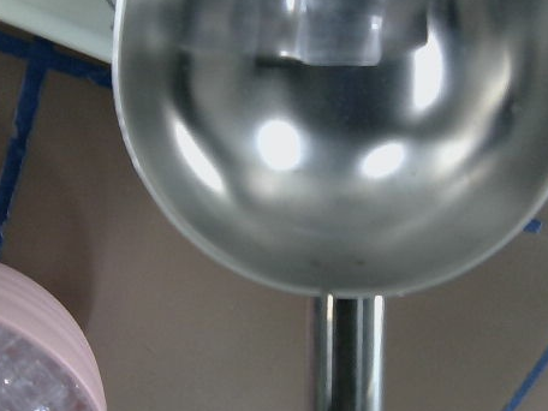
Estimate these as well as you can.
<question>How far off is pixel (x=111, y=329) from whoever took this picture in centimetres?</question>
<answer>36</answer>
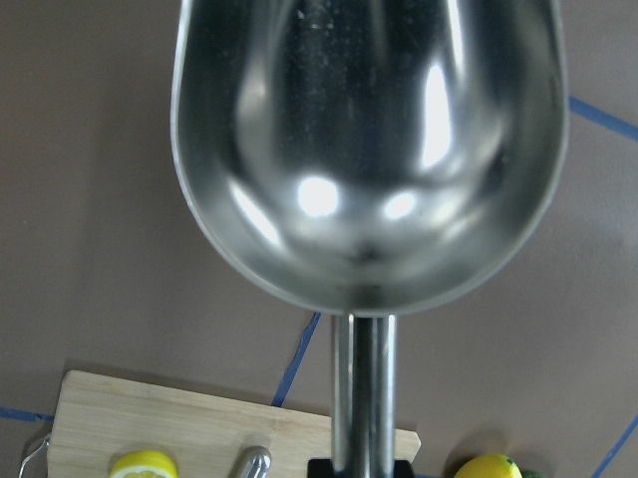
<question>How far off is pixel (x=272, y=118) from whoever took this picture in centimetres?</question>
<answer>13</answer>
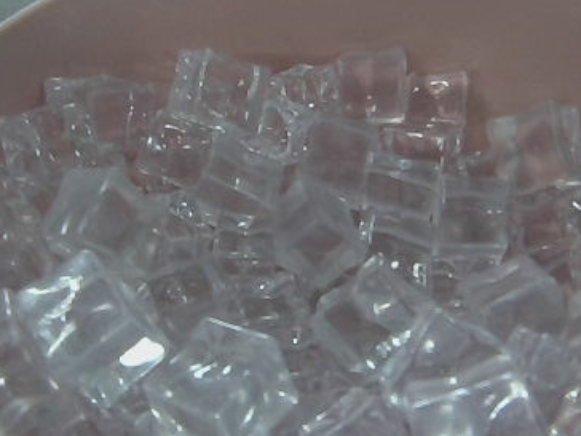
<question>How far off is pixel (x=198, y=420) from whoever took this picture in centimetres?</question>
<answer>16</answer>
